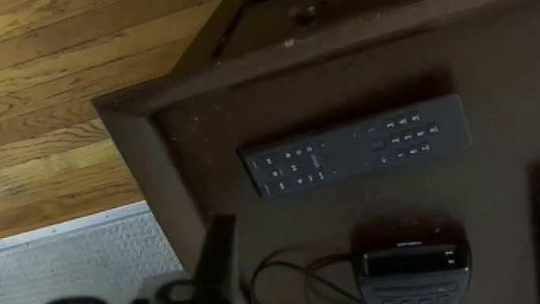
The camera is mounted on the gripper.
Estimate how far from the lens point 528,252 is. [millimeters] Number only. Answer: 498
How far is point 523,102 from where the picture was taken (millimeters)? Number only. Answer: 429
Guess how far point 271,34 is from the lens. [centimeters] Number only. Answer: 53.2
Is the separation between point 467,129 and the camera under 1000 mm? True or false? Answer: true
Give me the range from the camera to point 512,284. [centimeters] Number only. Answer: 51.9
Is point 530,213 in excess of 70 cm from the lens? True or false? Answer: false
